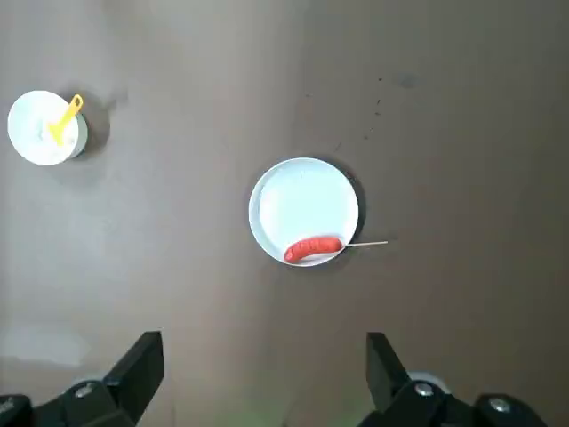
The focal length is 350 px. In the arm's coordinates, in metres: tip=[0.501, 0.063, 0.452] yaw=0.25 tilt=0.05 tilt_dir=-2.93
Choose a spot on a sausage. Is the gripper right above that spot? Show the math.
Sausage: at (313, 250)
Going straight down, the gripper lands at: (295, 217)
Error right in the image ≈ 0.030 m
Error up in the image ≈ -0.053 m
Image right, in the arm's axes = (cos(yaw), sin(yaw)) = (cos(0.25), sin(0.25)) = (0.969, 0.247)
Image up, in the arm's axes = (-sin(yaw), cos(yaw)) = (-0.247, 0.969)
Move = error right × image right + error up × image up = 0.030 × (0.969, 0.247) + (-0.053) × (-0.247, 0.969) = (0.042, -0.044) m
Goal = tip + move = (0.501, 0.063) + (0.042, -0.044) = (0.543, 0.019) m
Distance to move = √(0.042² + (-0.044)²) = 0.061 m
Lined up (within 0.02 m)? 0.061 ≥ 0.02, so no
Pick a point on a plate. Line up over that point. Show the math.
Plate: at (301, 205)
Going straight down, the gripper lands at: (295, 217)
Error right in the image ≈ 0.011 m
Error up in the image ≈ 0.021 m
Image right, in the arm's axes = (cos(yaw), sin(yaw)) = (cos(0.25), sin(0.25)) = (0.969, 0.247)
Image up, in the arm's axes = (-sin(yaw), cos(yaw)) = (-0.247, 0.969)
Move = error right × image right + error up × image up = 0.011 × (0.969, 0.247) + 0.021 × (-0.247, 0.969) = (0.005, 0.023) m
Goal = tip + move = (0.501, 0.063) + (0.005, 0.023) = (0.506, 0.086) m
Distance to move = √(0.005² + 0.023²) = 0.024 m
Already lined up (within 0.02 m)? 0.024 ≥ 0.02, so no
